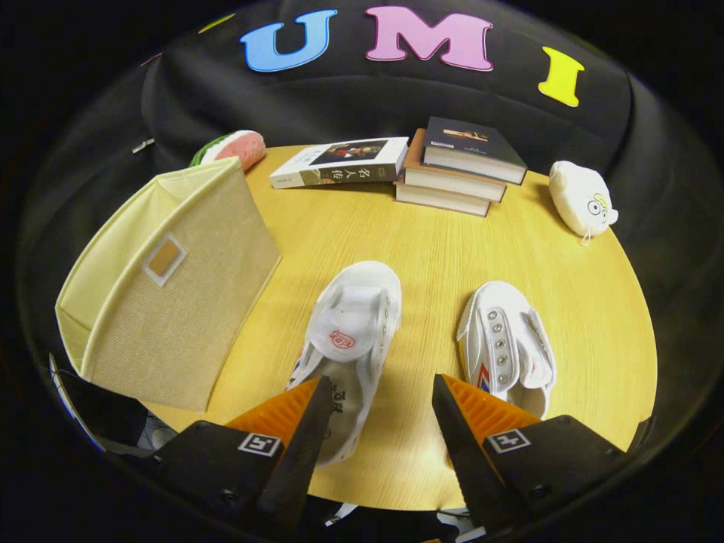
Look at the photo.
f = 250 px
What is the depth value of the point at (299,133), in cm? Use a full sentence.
The z-distance from the camera to the point at (299,133) is 67.2 centimeters.

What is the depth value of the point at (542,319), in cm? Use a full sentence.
The z-distance from the camera to the point at (542,319) is 24.4 centimeters.

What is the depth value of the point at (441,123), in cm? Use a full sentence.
The z-distance from the camera to the point at (441,123) is 42.8 centimeters.

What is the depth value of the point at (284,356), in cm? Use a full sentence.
The z-distance from the camera to the point at (284,356) is 25.1 centimeters.

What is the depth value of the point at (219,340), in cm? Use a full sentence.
The z-distance from the camera to the point at (219,340) is 23.9 centimeters.

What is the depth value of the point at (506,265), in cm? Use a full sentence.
The z-distance from the camera to the point at (506,265) is 30.7 centimeters.

